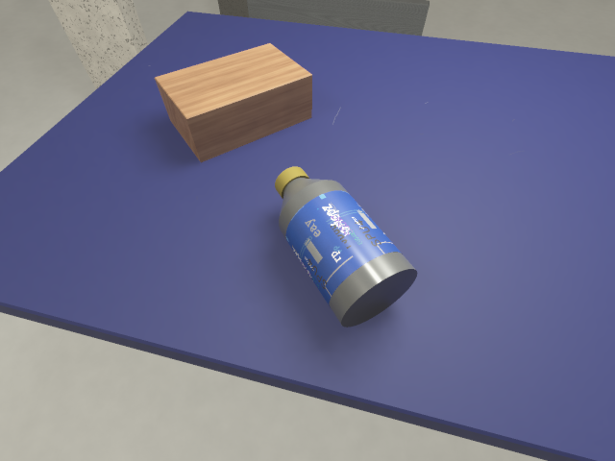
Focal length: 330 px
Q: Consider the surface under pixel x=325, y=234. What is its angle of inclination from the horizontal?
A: Roughly 30 deg.
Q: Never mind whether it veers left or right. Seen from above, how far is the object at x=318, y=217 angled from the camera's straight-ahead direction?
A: Roughly 30 deg.
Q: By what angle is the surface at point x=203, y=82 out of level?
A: Roughly 0 deg.
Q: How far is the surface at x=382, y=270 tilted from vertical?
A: Roughly 90 deg.
